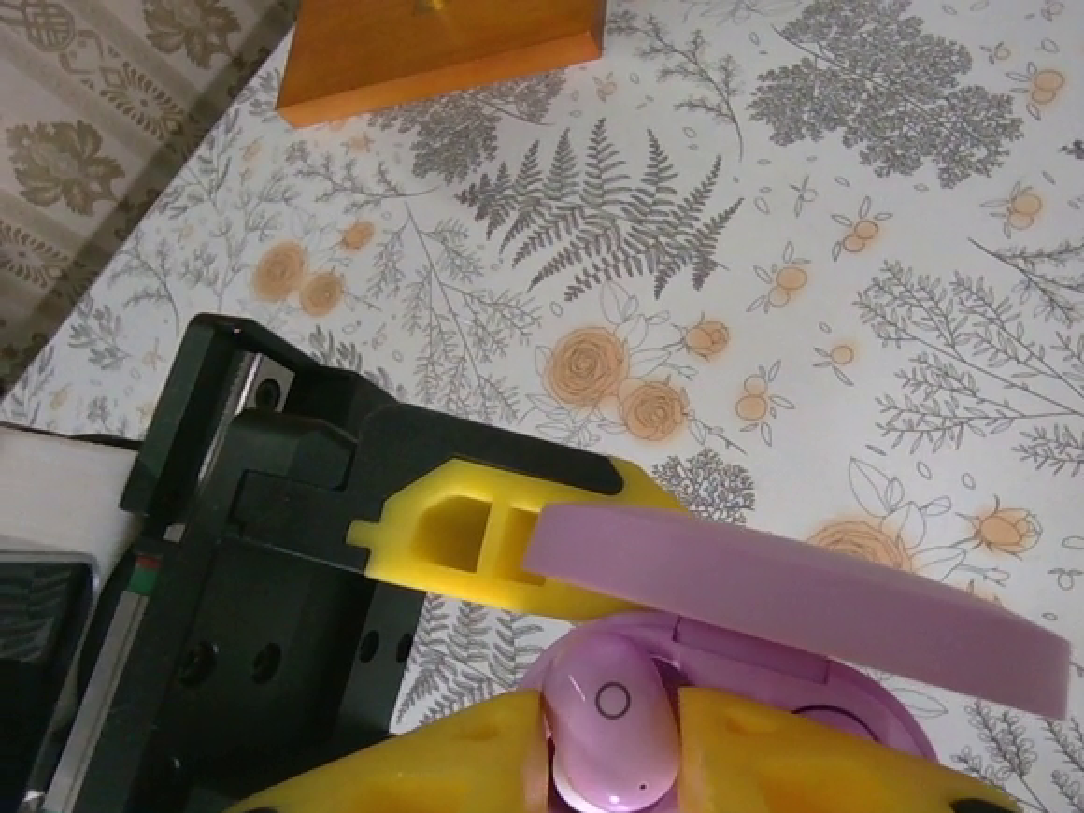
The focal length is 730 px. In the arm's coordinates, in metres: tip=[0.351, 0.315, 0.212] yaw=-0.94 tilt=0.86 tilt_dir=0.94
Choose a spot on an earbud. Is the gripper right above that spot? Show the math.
Earbud: at (612, 724)
Spot straight below the gripper: (612, 726)
Gap right in the image ≈ 0.002 m
Gap up in the image ≈ 0.000 m
Image right, in the arm's axes = (cos(yaw), sin(yaw)) = (cos(-0.94), sin(-0.94)) = (0.590, -0.808)
Image up, in the arm's axes = (-sin(yaw), cos(yaw)) = (0.808, 0.590)
Move = gap right * image right + gap up * image up = 0.002 * (0.590, -0.808) + 0.000 * (0.808, 0.590) = (0.001, -0.002) m
New position = tip + move = (0.351, 0.315) + (0.001, -0.002) = (0.352, 0.313) m
Distance to move = sqrt(0.001^2 + (-0.002)^2) = 0.002 m
Lined up (within 0.02 m)? 0.002 < 0.02, so yes
